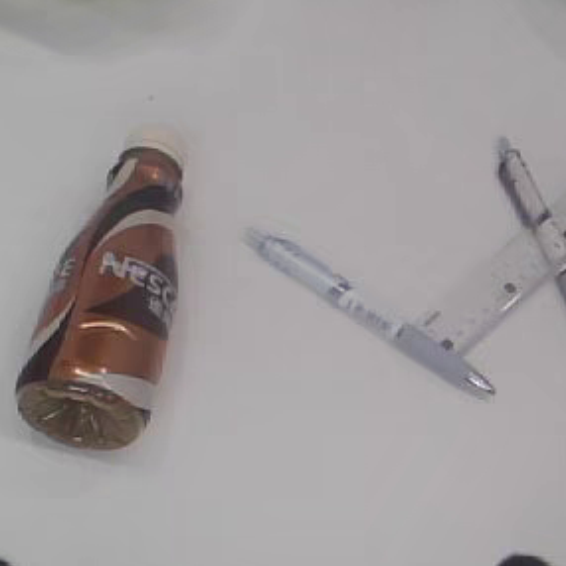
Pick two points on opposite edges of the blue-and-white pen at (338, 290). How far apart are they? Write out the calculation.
True size: about 14.9 cm
Endpoints: (247, 230), (491, 392)
Size in pixels = sqrt((491 - 247)^2 + (392 - 230)^2) = 293 px
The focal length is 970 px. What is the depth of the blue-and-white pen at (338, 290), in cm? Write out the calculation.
Depth = focal length * true size / size in pixels = 970 * 14.9 / 293 = 49.3 cm
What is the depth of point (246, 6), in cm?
58.9
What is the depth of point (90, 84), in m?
0.54
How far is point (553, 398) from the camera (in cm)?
49.2
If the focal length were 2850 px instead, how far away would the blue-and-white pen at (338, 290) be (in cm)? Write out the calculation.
Depth = focal length * true size / size in pixels = 2850 * 14.9 / 293 = 144.9 cm
